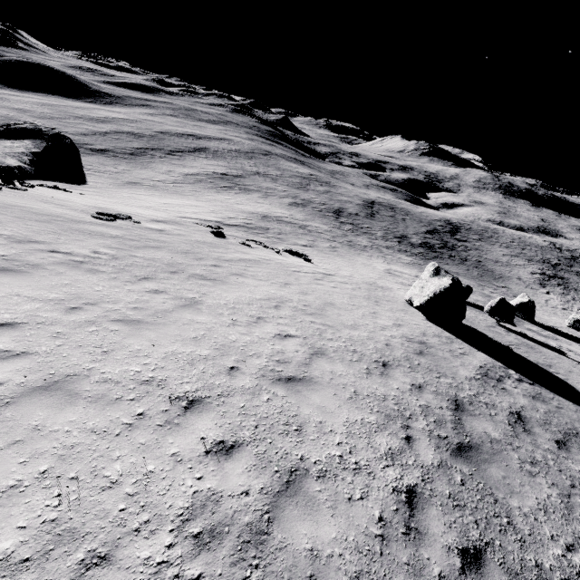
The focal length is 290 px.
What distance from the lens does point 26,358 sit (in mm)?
5086

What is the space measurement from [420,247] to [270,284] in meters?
40.5

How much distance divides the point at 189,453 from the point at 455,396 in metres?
7.53

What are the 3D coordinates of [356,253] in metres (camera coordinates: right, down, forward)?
(7.09, -3.91, 30.86)

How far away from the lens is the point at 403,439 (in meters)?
6.21

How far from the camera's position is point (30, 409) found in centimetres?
426

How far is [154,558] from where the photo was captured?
3.14 meters

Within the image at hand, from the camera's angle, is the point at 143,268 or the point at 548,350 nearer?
the point at 143,268

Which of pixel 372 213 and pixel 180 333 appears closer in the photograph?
pixel 180 333

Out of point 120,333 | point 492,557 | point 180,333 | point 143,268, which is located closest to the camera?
point 492,557

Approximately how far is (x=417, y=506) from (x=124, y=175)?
53.7 m

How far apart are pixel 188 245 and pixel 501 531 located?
15.1 meters

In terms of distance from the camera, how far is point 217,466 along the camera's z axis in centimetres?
437

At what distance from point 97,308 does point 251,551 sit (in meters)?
6.34

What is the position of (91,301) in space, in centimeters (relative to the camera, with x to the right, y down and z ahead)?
(-512, 29, 750)

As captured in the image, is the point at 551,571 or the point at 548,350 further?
the point at 548,350

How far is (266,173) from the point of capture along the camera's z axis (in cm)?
6419

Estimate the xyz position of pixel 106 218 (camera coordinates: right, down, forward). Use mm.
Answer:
(-9893, -3835, 15633)

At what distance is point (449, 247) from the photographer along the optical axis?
50562mm

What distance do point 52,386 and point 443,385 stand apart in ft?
31.3

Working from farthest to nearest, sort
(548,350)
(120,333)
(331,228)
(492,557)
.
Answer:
(331,228)
(548,350)
(120,333)
(492,557)

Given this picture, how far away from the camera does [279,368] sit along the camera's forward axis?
7168 millimetres

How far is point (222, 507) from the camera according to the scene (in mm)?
3879
